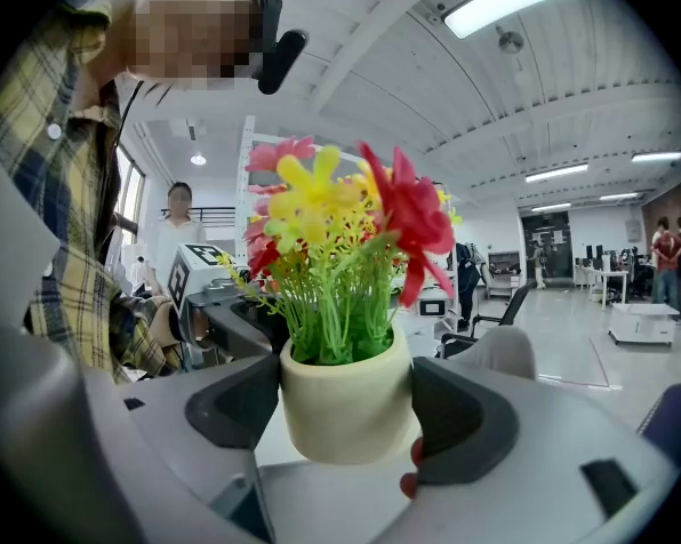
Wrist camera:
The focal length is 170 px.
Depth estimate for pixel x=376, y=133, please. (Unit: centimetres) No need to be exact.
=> roughly 234 cm
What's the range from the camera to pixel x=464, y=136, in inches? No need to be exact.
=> roughly 87 in
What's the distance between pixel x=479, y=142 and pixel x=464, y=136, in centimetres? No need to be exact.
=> roughly 41 cm
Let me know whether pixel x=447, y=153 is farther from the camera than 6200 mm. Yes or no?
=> no
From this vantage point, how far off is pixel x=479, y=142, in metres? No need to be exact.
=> roughly 2.27 m
